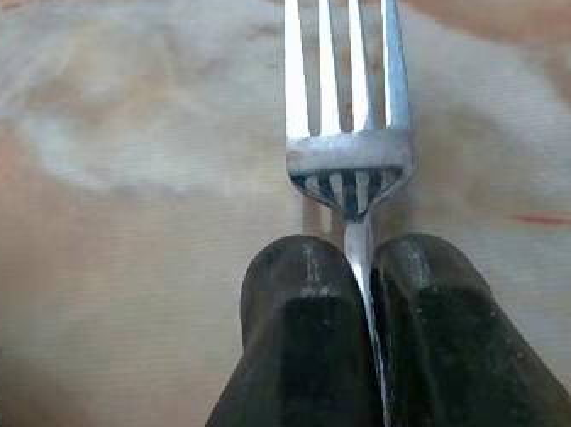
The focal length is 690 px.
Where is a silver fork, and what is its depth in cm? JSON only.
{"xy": [346, 170], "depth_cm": 12.9}
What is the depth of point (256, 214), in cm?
13.6
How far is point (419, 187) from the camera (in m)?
0.133
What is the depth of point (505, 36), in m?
0.151
